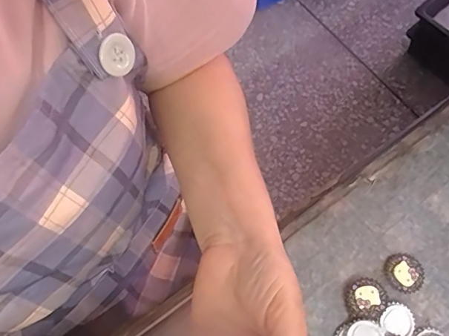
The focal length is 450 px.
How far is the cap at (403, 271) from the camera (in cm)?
33.9
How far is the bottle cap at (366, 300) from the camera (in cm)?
32.9
